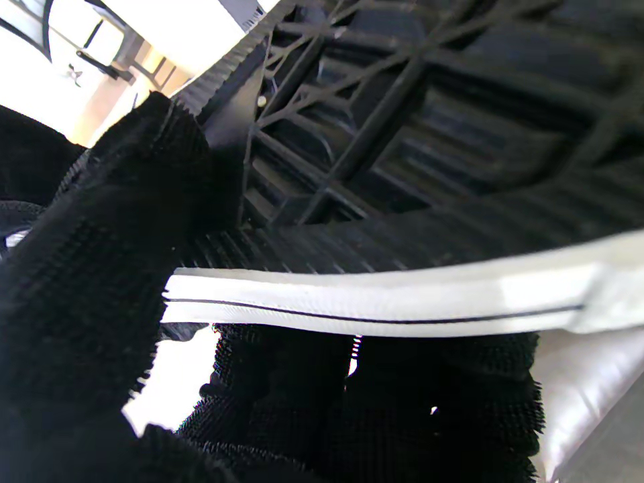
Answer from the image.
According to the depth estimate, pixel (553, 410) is 384 millimetres from the camera.
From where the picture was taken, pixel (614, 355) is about 378 millimetres away.
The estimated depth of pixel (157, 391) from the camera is 539 millimetres.
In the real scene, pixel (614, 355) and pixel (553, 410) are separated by 77 millimetres, point to point.
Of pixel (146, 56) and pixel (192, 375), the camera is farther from pixel (146, 56).
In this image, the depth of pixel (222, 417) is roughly 105 millimetres.
